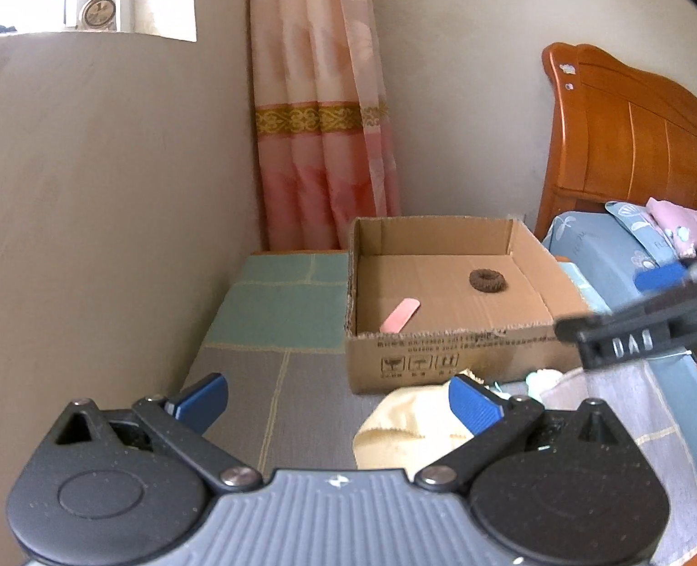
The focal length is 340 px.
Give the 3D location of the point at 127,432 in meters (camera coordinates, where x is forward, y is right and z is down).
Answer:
(0.074, -0.063, 0.042)

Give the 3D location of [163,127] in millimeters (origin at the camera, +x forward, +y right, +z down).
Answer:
(317, -210, -181)

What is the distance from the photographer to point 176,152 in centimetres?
35.6

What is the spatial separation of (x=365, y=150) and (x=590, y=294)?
1.815ft

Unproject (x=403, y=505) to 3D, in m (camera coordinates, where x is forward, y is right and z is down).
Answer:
(0.049, 0.010, 0.039)

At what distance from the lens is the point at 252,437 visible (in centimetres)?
27.6

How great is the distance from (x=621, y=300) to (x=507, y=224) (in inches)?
20.47

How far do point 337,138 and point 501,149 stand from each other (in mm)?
720

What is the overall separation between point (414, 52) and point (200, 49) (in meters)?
0.800

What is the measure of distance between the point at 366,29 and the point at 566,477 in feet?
2.750

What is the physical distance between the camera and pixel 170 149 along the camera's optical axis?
1.120 ft

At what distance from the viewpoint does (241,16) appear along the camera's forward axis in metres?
0.523

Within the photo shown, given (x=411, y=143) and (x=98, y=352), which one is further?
(x=411, y=143)

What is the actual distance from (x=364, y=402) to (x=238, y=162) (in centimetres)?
50.8

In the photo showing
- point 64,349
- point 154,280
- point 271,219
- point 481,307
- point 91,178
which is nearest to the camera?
point 64,349

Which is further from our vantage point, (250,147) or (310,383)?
(250,147)

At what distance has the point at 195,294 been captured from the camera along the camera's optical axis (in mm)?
411

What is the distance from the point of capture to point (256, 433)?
27.9 cm

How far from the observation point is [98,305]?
22.4cm

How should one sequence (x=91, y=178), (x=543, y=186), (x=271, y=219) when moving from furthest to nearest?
1. (x=543, y=186)
2. (x=271, y=219)
3. (x=91, y=178)

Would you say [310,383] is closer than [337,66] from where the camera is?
Yes

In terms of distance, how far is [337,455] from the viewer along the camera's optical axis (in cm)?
26.1

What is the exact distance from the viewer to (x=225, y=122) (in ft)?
1.694
